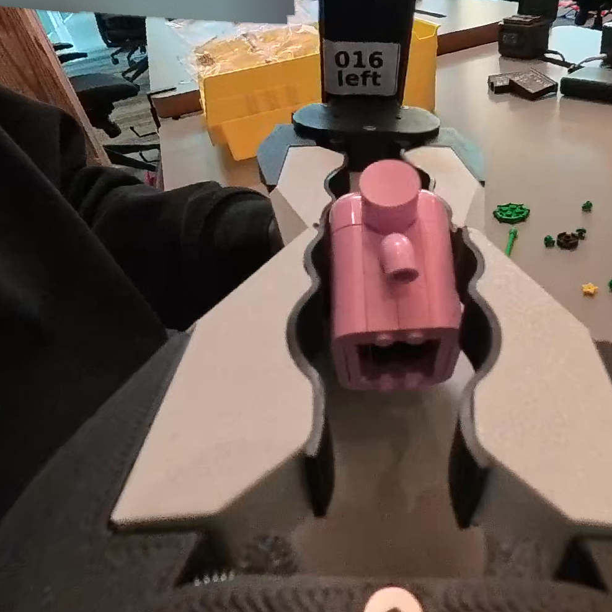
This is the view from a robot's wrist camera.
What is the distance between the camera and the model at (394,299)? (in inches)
4.8 in

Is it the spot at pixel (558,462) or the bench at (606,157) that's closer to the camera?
The spot at pixel (558,462)

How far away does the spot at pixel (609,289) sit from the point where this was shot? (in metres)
0.299 m

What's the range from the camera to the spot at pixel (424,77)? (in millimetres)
586 mm

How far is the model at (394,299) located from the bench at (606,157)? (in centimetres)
43.5 cm

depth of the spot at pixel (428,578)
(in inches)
8.1 in

